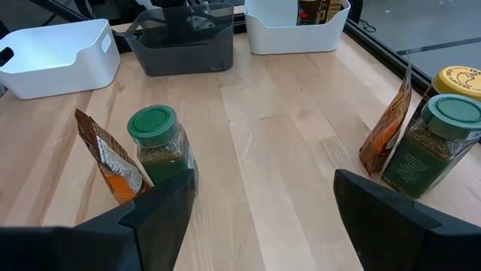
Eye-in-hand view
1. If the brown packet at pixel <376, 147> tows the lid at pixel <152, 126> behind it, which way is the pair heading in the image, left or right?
Right.
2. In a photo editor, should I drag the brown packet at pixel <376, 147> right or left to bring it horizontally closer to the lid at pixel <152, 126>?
Left.
